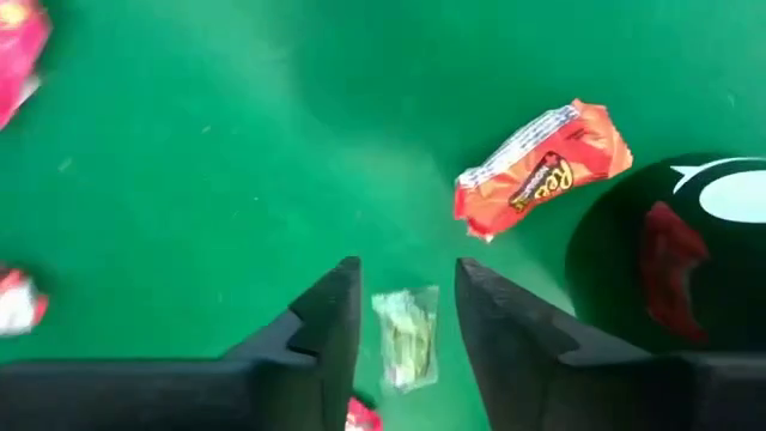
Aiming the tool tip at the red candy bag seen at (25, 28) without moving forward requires 6.5 in left and 2.9 in up.
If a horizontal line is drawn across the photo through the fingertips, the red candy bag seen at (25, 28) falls above it.
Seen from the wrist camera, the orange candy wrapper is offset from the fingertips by 2.6 in right.
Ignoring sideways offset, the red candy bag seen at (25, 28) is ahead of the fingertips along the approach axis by 3.5 in.
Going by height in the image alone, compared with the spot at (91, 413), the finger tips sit higher.
